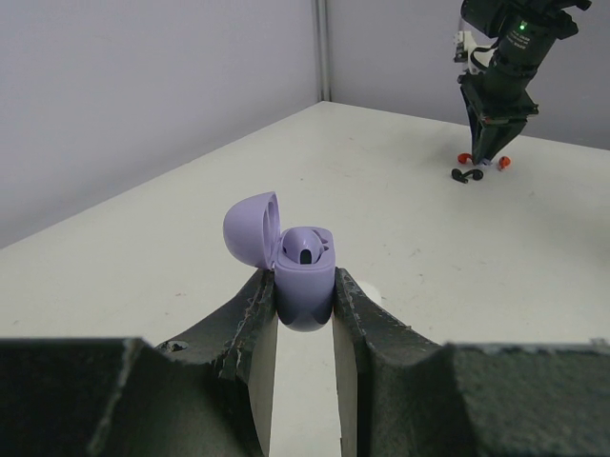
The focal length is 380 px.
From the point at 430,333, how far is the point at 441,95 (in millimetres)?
599

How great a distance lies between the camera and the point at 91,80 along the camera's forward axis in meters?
0.559

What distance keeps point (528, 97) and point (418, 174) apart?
0.177 m

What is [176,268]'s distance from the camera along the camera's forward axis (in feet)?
1.472

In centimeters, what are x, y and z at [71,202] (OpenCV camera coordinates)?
(-37.6, -4.8, 59.6)

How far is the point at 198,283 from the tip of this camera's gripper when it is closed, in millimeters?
303

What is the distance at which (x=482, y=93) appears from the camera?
50.8 centimetres

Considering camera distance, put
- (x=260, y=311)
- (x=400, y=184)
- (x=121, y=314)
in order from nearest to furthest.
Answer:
(x=260, y=311) → (x=121, y=314) → (x=400, y=184)

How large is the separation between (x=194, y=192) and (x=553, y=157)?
57.4 cm

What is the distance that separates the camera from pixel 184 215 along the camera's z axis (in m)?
0.548

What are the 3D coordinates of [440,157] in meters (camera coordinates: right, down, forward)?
(0.227, -0.125, 0.624)

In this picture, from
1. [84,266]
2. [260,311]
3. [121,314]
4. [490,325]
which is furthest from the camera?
[84,266]

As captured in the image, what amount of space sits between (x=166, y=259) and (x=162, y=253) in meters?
0.015

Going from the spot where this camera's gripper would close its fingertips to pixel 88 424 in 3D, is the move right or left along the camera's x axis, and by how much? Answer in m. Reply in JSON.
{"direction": "left", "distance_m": 0.018}

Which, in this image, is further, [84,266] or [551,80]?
[551,80]

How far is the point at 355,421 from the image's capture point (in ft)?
0.226

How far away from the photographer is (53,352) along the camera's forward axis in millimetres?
34

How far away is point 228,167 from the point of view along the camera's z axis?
66.8cm

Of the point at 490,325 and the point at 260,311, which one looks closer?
the point at 260,311

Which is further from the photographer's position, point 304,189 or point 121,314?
point 304,189

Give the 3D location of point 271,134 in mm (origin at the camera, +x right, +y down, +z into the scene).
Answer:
(-71, -202, 775)

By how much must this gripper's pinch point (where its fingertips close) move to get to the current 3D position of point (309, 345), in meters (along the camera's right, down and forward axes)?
(0.003, 0.086, 0.193)

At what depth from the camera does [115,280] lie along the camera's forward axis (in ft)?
1.446

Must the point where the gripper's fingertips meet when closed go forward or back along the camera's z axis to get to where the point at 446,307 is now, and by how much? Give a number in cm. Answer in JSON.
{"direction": "forward", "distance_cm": 21.5}

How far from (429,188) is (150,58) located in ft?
1.629

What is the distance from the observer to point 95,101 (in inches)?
22.55

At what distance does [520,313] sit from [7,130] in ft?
2.182
